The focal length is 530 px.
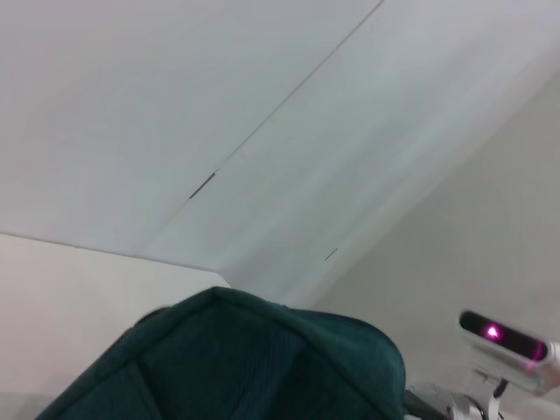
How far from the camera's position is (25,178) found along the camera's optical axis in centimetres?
44.0

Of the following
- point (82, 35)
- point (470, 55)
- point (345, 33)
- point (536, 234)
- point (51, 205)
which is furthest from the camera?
point (536, 234)

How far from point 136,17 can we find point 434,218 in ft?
4.65

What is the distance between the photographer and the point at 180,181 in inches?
23.74

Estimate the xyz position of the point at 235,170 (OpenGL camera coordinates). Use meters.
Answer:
(-0.049, 0.054, -0.670)

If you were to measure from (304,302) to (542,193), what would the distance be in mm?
783

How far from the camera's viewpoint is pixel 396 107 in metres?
0.88

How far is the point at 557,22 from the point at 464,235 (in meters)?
0.69

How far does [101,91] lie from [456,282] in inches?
55.86

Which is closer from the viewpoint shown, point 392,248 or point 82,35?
point 82,35

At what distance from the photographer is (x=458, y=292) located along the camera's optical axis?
1.62 m

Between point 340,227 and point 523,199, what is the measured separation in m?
0.72

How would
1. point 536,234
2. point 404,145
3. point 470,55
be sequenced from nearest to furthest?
1. point 470,55
2. point 404,145
3. point 536,234

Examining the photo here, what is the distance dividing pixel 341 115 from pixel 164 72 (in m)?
0.36

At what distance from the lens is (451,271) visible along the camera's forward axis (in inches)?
64.35

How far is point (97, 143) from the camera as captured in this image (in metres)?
0.47

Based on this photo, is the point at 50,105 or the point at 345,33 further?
the point at 345,33

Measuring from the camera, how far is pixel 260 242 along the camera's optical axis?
930mm

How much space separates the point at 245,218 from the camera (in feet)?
2.63

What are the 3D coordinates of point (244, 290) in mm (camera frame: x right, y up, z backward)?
(-61, -158, -1082)

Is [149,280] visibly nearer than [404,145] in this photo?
Yes

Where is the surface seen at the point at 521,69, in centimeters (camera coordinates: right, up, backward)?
(56.9, 33.1, -124.3)

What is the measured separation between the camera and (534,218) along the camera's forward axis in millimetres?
1606
